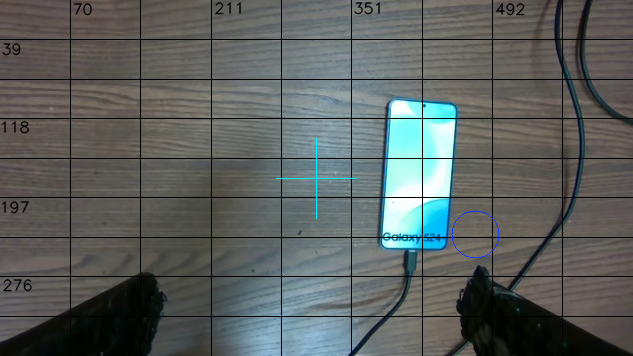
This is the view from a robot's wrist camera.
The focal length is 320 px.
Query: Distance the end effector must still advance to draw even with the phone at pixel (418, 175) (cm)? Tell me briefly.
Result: Approximately 23.5 cm.
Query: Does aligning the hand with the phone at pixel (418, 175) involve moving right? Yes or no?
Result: Yes
